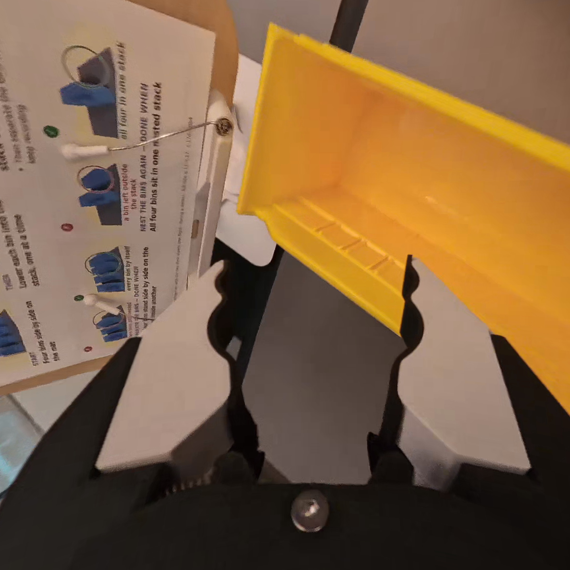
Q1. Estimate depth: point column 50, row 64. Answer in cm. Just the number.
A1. 17.6

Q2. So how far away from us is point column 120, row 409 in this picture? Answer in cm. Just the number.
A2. 7.5

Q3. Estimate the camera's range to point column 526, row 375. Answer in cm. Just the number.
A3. 7.1

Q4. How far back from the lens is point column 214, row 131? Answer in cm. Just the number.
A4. 22.0

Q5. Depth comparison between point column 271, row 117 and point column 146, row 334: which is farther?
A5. point column 271, row 117

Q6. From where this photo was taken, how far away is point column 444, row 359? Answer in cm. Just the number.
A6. 7.7

